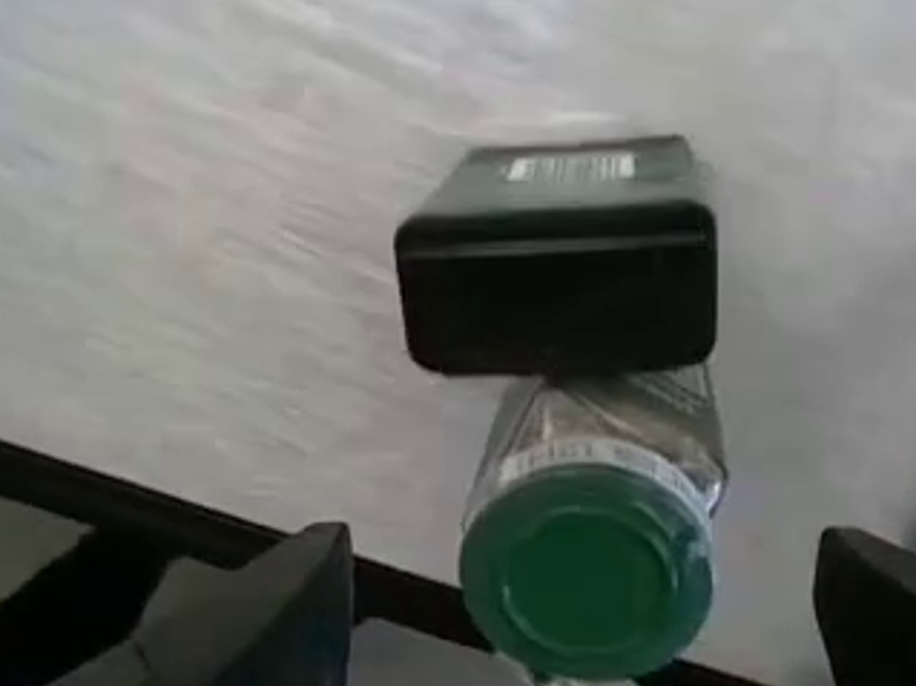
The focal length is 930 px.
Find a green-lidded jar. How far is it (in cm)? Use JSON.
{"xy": [598, 483], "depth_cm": 15.6}
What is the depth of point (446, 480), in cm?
28.5
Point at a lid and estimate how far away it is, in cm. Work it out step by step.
Location: (587, 546)
Opposite edges: (460, 572), (710, 572)
Apparent size = 710 - 460 = 250 px
True size ~ 4.3 cm
Depth = focal length * true size / apparent size = 930 * 4.3 / 250 = 16.0 cm
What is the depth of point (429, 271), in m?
0.17
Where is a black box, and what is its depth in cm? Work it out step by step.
Location: (555, 251)
Opposite edges: (397, 270), (712, 250)
Apparent size = sqrt((712 - 397)**2 + (270 - 250)**2) = 316 px
True size ~ 5.6 cm
Depth = focal length * true size / apparent size = 930 * 5.6 / 316 = 16.5 cm
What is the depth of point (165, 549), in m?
0.30
